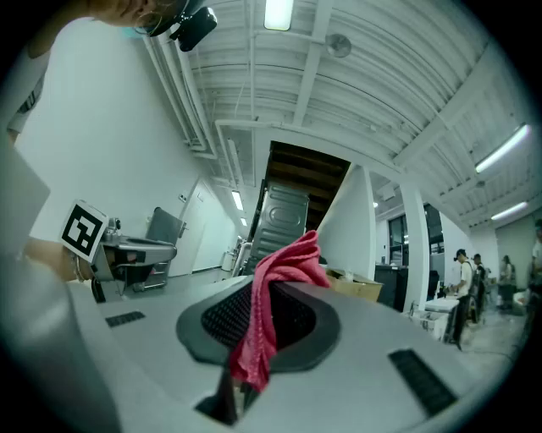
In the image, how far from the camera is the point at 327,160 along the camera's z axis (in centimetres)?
177.0

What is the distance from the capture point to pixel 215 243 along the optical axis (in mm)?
3878

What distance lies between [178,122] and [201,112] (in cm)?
48.6

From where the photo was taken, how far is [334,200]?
2.208 m

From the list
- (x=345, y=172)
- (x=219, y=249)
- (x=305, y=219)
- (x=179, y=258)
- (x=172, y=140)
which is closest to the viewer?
(x=305, y=219)

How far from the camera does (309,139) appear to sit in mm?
1416

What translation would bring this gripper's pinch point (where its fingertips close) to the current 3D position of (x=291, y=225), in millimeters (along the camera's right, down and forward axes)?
(282, 42, 1140)

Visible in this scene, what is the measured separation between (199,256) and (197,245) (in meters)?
0.392

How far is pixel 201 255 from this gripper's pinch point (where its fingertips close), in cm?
354.7

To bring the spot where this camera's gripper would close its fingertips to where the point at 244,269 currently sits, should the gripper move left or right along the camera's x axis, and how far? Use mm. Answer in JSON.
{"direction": "left", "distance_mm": 171}

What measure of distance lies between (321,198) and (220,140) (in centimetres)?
187.1

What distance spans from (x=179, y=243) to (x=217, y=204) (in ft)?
5.011

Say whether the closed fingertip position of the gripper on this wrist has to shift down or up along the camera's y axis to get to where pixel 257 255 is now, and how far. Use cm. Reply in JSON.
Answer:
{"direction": "down", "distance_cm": 31.4}

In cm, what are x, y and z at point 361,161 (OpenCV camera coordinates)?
(136.9, -76.1, 147.1)

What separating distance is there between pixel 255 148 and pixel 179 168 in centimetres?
122.8

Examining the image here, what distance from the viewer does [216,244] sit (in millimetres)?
3926

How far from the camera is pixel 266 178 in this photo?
6.624 ft

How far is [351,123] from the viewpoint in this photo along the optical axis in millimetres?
1229

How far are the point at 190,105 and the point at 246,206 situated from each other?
3.010 meters

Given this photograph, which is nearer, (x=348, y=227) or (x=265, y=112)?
(x=265, y=112)

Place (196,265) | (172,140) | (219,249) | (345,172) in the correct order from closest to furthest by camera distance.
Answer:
(172,140), (345,172), (196,265), (219,249)

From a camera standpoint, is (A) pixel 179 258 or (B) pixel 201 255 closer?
(A) pixel 179 258

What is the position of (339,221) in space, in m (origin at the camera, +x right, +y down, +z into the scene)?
(1.242, 0.088, 1.933)

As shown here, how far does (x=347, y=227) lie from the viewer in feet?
5.467

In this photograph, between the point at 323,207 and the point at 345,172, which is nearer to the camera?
the point at 345,172

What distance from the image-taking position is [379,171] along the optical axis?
1.469 meters

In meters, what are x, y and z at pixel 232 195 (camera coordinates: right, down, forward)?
(-0.846, -0.542, 3.370)
